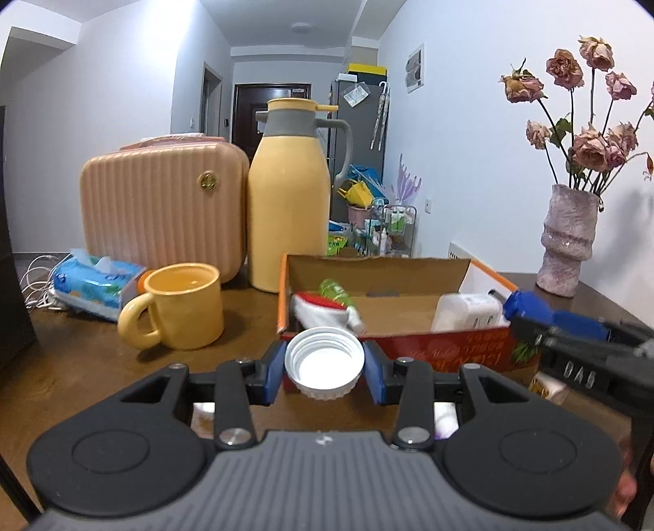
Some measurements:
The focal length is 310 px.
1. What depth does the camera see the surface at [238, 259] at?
Roughly 0.49 metres.
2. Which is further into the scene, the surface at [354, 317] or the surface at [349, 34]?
The surface at [349, 34] is further.
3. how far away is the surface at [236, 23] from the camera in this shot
It's 2.72 metres away.
